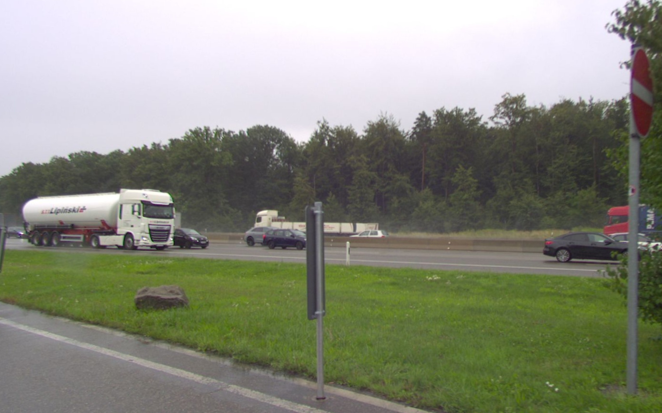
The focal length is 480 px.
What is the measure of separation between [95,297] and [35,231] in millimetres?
32455

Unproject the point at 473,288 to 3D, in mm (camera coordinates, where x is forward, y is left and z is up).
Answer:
(12962, -3971, -2203)

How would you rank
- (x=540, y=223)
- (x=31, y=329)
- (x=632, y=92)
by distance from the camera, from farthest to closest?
(x=540, y=223) > (x=31, y=329) > (x=632, y=92)

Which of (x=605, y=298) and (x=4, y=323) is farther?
(x=605, y=298)

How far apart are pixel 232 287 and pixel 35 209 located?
31.6 m

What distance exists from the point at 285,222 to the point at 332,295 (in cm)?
4693

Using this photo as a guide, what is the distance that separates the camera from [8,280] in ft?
50.1

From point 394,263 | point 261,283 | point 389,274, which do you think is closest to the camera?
point 261,283

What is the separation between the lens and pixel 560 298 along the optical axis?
11391 mm

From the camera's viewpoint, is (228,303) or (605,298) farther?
(605,298)

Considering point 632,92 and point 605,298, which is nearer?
point 632,92

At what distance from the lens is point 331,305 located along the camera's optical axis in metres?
9.25

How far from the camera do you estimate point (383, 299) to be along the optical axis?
1006cm

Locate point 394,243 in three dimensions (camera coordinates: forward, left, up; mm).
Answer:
(38005, -5154, -2877)

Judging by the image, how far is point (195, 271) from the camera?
19.4 m

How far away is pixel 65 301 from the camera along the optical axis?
414 inches

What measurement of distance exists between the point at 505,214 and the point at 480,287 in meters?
69.6

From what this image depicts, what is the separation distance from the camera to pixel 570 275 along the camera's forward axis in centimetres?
1511

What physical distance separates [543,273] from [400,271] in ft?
14.9

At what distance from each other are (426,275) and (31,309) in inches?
424

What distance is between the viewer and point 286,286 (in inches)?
582

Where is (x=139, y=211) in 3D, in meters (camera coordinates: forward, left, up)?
(34.22, 13.32, -0.42)

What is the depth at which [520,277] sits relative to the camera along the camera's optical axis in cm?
1421
